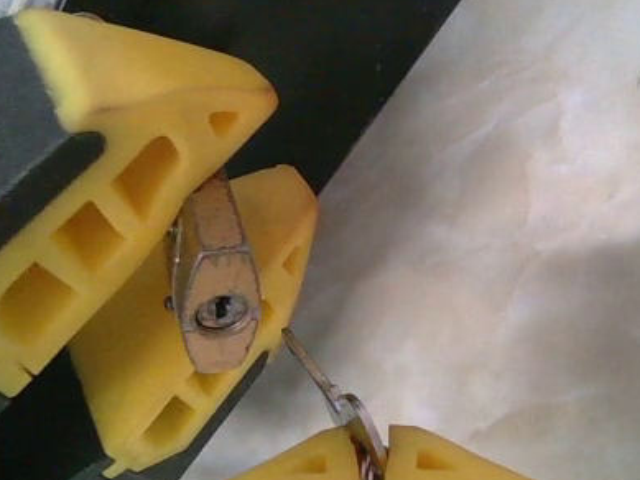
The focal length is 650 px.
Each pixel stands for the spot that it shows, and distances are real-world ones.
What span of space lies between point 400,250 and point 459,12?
6.5cm

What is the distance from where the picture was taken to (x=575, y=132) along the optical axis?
0.416 ft

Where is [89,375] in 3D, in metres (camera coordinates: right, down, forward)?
(-0.042, 0.025, 0.123)

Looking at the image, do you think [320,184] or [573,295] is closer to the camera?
[573,295]

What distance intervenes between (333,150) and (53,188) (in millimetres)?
114

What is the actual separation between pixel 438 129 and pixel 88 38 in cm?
9.1

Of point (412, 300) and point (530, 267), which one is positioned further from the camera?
point (412, 300)

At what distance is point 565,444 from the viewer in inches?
4.37

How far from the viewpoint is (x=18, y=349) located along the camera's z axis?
0.088m

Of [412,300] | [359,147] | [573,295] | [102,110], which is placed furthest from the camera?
[359,147]

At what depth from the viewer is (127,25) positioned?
14.5cm

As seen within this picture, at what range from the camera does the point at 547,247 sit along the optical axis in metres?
0.125

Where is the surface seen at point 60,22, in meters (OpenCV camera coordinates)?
(-0.039, -0.033, 0.099)

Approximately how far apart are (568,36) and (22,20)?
0.105 meters

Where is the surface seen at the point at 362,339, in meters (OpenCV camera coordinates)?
(0.011, 0.025, 0.162)

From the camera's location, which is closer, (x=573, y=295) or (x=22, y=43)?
(x=22, y=43)

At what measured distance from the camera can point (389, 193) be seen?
17.0 cm

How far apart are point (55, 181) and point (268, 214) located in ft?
0.179

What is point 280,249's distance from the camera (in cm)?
12.7

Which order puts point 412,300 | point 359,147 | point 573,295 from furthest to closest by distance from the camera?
point 359,147, point 412,300, point 573,295

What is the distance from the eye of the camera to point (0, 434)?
0.122m

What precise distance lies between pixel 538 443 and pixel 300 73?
0.106 m

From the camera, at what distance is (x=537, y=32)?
14.2 cm
